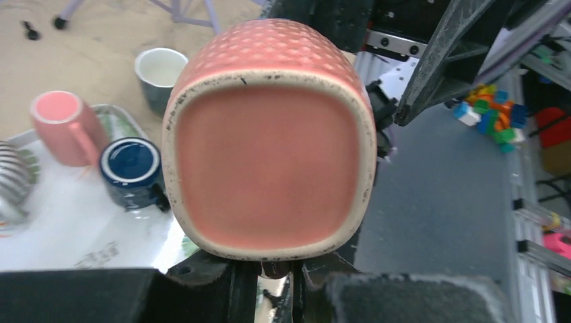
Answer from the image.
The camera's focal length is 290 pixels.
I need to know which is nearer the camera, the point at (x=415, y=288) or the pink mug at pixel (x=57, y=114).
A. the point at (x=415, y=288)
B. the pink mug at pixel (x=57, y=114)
A. the point at (x=415, y=288)
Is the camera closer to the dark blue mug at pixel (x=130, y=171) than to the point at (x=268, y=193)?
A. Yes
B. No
B. No
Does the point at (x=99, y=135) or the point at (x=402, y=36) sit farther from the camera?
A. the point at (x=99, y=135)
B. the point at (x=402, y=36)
A. the point at (x=99, y=135)
